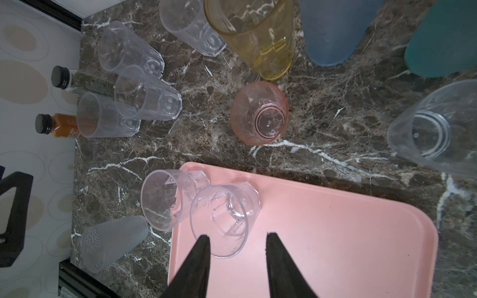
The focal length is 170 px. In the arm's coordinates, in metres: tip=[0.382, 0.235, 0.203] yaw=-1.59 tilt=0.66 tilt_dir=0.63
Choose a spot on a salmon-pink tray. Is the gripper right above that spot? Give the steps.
Salmon-pink tray: at (360, 242)
Where the gripper would land: (286, 186)
Error right in the picture ≈ 0.096 m
Error up in the picture ≈ -0.064 m
Picture right, in the arm's axes = (cos(yaw), sin(yaw)) = (cos(-1.59), sin(-1.59)) = (-0.019, -1.000)
Picture up, in the arm's axes = (-sin(yaw), cos(yaw)) = (1.000, -0.019)
Move = error right × picture right + error up × picture up = 0.096 × (-0.019, -1.000) + (-0.064) × (1.000, -0.019) = (-0.066, -0.095) m
New position = tip + move = (0.382, 0.235) + (-0.066, -0.095) = (0.316, 0.140) m
Length of the move = √((-0.066)² + (-0.095)²) = 0.116 m
Lined up (within 0.02 m)? 0.116 ≥ 0.02, so no
